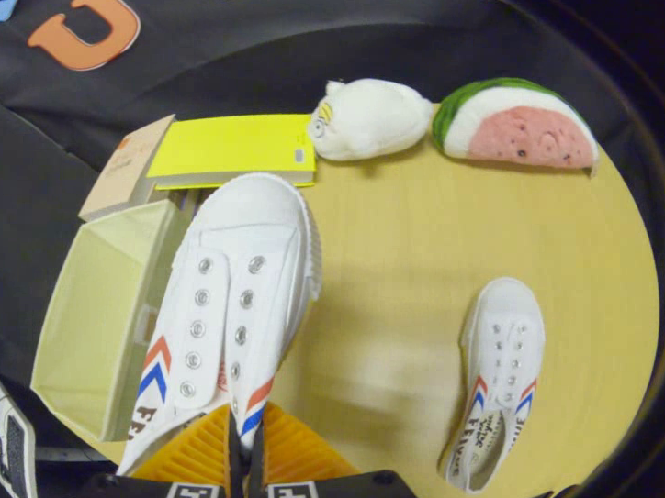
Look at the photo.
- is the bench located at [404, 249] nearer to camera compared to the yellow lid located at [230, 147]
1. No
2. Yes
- 2
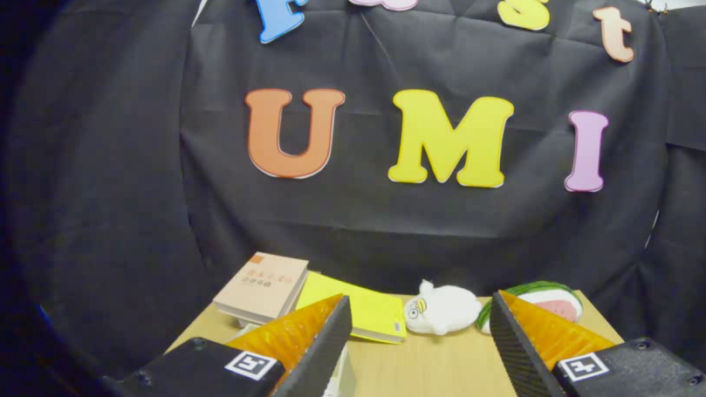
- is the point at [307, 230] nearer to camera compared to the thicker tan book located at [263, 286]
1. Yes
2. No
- 2
